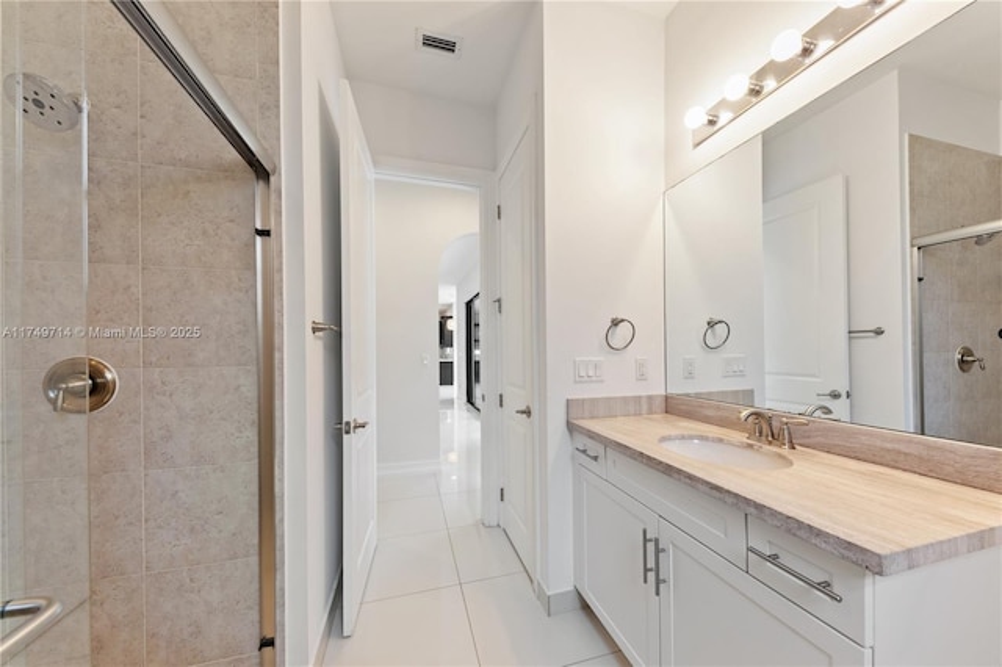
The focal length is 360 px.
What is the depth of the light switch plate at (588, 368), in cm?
169.9
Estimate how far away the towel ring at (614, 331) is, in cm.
174.8
